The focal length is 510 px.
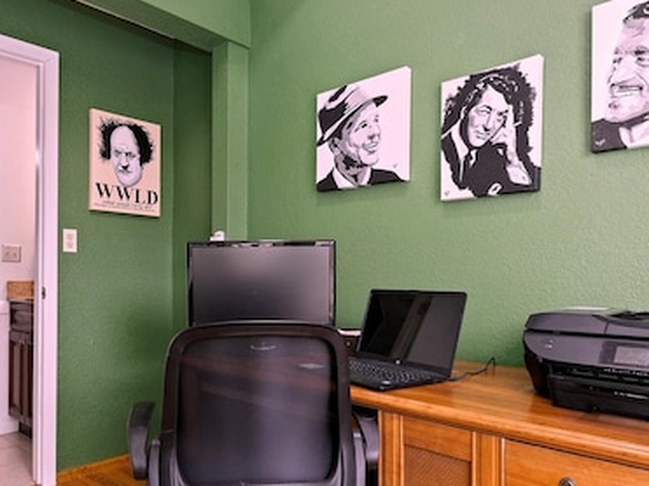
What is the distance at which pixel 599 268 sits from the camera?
1.66 meters

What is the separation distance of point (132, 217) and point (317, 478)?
2.10 m

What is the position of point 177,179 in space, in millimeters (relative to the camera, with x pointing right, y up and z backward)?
(-900, 384, -3051)

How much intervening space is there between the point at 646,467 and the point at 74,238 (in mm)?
2534

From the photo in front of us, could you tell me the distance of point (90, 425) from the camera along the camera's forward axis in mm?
2624

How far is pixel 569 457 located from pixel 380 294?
0.86 m

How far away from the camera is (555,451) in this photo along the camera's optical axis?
110cm

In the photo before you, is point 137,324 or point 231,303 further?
point 137,324

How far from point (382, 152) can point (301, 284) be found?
61cm

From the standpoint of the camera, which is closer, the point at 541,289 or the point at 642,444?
the point at 642,444

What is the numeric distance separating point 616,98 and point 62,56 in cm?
249

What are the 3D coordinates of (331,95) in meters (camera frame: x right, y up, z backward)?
(0.01, 0.63, -2.29)

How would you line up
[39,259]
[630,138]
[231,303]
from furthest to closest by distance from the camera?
[39,259] > [231,303] > [630,138]

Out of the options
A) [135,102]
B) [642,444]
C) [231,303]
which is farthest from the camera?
[135,102]

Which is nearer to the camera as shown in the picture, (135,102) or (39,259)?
(39,259)

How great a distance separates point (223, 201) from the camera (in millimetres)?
2583

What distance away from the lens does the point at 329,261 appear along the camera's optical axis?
2004mm

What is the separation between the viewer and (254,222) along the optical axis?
2604mm

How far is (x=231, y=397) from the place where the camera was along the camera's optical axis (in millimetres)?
1227

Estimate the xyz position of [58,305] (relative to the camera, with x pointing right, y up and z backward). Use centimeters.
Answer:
(-140, -32, -252)

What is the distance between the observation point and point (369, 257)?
2.18 meters

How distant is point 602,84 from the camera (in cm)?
168

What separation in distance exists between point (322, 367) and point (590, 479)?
576mm
